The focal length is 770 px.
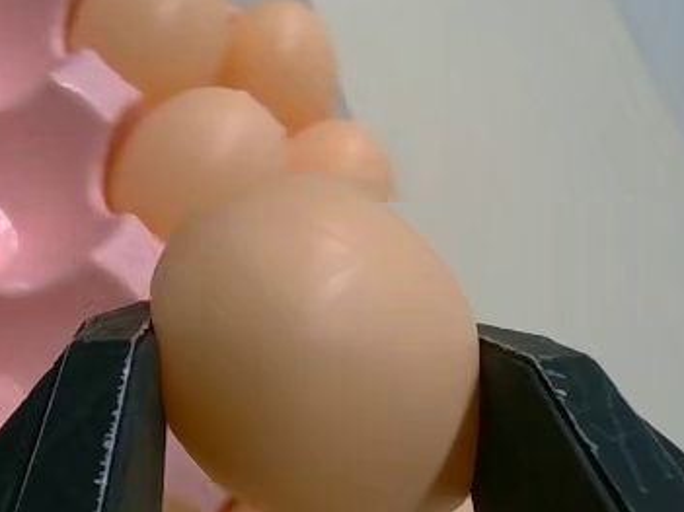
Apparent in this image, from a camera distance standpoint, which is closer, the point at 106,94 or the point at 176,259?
the point at 176,259

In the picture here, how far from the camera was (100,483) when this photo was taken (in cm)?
6.0

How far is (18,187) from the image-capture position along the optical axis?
0.164m

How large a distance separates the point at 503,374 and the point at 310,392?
0.069 ft

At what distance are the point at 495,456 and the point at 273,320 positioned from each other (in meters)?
0.028

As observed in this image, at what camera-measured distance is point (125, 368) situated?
74 millimetres

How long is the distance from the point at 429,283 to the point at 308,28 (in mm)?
135

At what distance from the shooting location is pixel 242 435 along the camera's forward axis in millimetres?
81

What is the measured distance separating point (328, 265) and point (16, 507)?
40 mm

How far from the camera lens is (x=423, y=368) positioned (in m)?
0.083

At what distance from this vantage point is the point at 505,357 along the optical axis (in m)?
0.084

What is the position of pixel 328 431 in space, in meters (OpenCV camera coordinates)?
(-0.002, 0.018, 0.080)

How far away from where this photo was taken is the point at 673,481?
0.222 feet

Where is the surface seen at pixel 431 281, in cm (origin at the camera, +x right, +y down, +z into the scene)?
(1.0, 0.3, 8.9)

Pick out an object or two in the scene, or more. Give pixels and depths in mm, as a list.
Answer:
- egg [310,355]: 80 mm

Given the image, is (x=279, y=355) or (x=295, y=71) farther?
(x=295, y=71)

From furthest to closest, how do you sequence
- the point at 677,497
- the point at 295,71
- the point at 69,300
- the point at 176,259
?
the point at 295,71 → the point at 69,300 → the point at 176,259 → the point at 677,497

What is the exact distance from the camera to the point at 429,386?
84 mm
